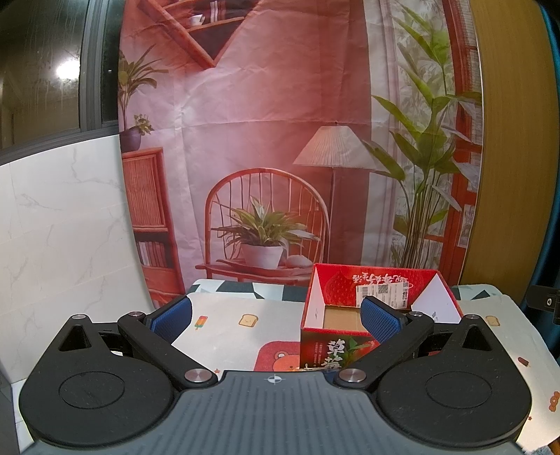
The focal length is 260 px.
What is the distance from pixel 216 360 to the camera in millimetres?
478

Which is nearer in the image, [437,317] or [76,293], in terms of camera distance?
[437,317]

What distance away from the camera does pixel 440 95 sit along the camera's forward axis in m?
0.566

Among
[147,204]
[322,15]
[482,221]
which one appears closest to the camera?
[322,15]

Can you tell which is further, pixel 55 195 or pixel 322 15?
pixel 55 195

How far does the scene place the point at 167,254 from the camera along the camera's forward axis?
93.3cm

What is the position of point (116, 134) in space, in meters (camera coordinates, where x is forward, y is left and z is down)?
(0.901, 0.678, -0.419)

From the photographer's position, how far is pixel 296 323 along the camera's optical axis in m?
0.586

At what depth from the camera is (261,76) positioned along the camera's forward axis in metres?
0.645

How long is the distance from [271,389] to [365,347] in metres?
0.394

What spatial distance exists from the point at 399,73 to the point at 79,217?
4.217ft

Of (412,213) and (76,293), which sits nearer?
(412,213)

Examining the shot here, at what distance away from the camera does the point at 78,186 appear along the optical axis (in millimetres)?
848

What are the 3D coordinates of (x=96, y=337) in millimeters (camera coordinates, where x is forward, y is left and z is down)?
(68, 61, 36)

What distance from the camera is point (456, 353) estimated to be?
5.7cm

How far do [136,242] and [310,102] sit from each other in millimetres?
821

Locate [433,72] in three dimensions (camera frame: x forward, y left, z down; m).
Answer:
(0.543, -0.460, -0.465)

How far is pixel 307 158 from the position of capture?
2.368 feet

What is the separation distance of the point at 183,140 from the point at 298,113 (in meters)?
0.368

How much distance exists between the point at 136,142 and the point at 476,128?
112.1 centimetres

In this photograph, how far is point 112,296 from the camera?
41.93 inches

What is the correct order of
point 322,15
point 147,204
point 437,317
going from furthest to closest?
point 147,204 > point 322,15 > point 437,317

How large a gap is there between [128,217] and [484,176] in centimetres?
141.7
